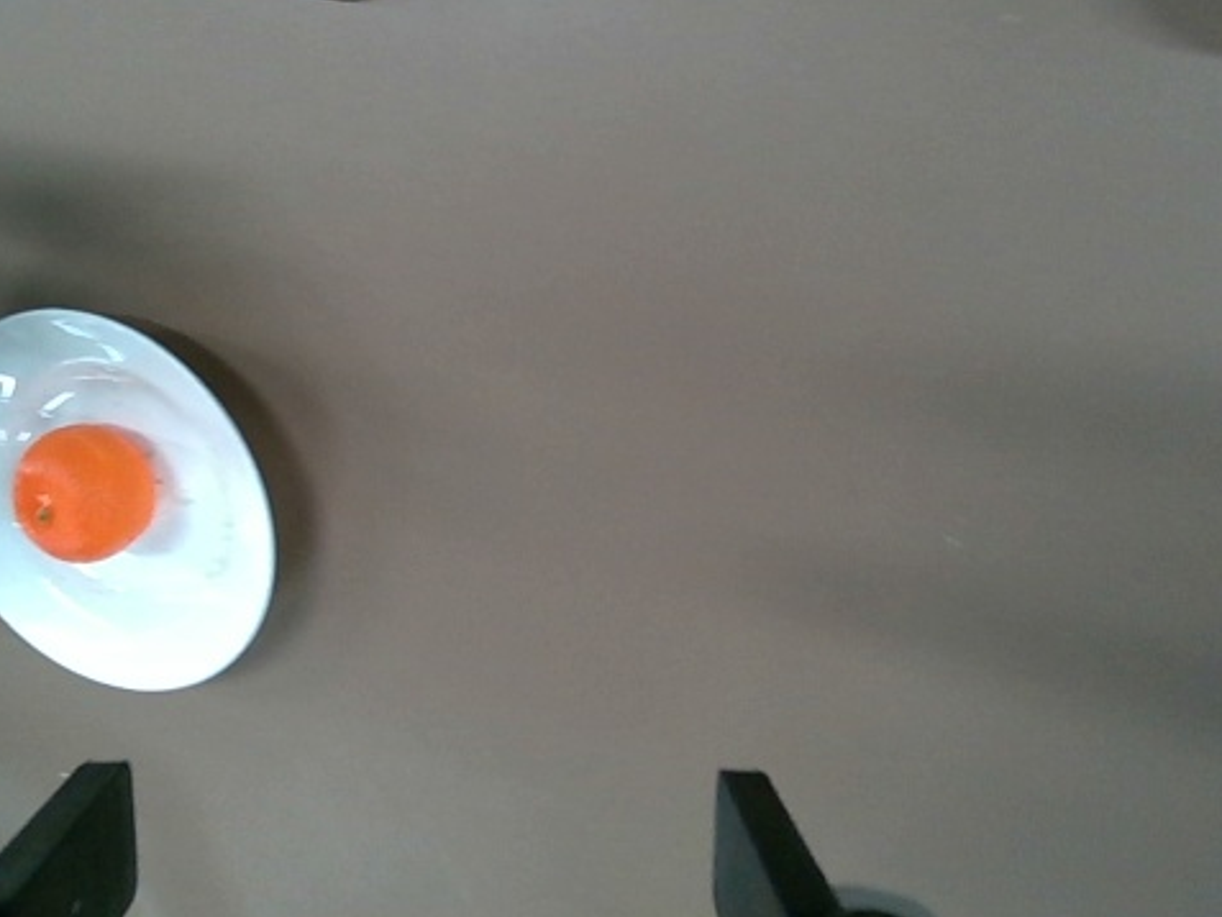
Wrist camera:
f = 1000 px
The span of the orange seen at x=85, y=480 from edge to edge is seven centimetres.
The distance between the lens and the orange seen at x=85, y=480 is fifty-one centimetres.
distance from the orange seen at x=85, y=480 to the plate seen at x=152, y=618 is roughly eleven centimetres
